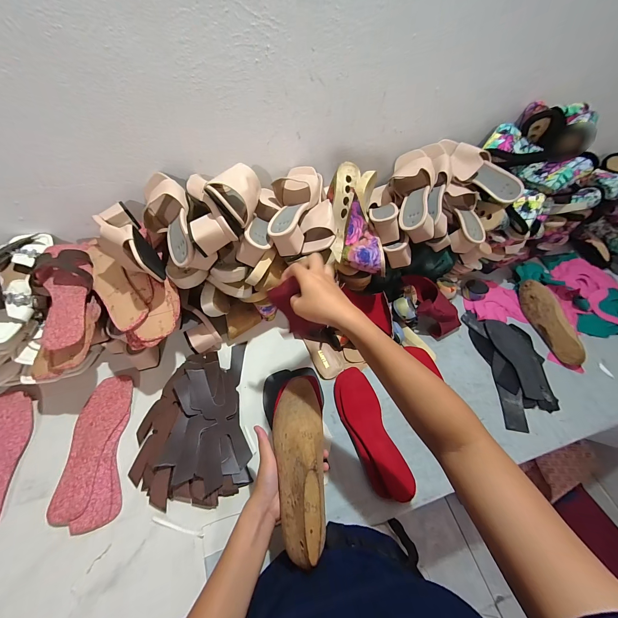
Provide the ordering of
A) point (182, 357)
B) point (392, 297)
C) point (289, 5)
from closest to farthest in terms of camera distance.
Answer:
point (289, 5) < point (182, 357) < point (392, 297)

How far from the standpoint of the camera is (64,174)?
0.529 metres

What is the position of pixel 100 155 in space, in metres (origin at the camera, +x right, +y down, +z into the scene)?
(-0.390, -0.287, 0.518)

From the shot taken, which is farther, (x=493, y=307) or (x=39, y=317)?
(x=493, y=307)

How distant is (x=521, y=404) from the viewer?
62.5 centimetres

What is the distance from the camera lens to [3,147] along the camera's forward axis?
47.3 centimetres

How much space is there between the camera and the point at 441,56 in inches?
22.24

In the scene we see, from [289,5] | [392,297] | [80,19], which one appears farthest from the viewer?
[392,297]

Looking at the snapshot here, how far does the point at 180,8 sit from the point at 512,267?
99.5 centimetres

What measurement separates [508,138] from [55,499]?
1.179 meters

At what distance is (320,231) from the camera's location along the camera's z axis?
0.566 metres

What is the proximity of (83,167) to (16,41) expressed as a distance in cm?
17.5

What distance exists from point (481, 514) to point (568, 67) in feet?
3.080

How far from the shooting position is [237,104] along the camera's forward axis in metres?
0.518

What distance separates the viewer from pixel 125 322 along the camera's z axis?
0.483 metres

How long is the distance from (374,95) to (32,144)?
2.116 feet

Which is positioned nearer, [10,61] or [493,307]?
[10,61]

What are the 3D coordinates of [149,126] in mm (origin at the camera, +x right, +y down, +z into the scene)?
(-287, -329, 498)

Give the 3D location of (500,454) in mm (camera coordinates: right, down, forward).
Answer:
(196, 148, 284)

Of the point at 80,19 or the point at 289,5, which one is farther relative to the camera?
the point at 289,5

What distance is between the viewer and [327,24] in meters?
0.468

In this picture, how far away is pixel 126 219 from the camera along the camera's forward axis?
55.1 centimetres

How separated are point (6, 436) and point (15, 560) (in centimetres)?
20.3
